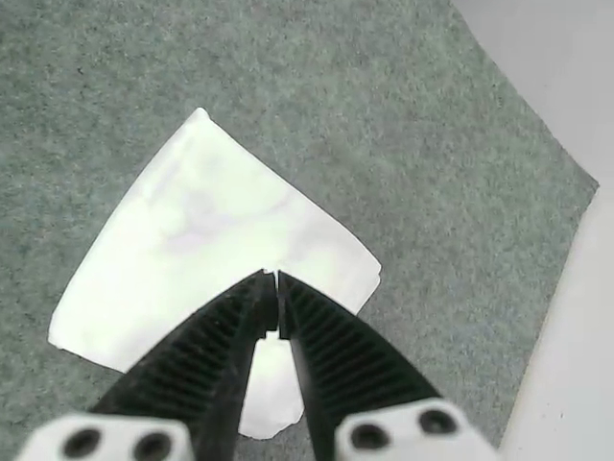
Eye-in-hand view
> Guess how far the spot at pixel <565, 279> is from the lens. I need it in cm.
The camera is 48.7 centimetres from the spot at pixel <565, 279>.
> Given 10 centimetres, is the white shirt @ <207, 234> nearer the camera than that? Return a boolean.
false
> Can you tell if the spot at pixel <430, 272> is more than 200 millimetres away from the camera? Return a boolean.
true
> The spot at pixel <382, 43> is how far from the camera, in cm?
About 34.3 centimetres from the camera.
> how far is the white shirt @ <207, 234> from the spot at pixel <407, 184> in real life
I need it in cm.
Close to 17.4 centimetres.
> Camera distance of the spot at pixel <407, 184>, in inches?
Roughly 14.1 inches from the viewpoint.
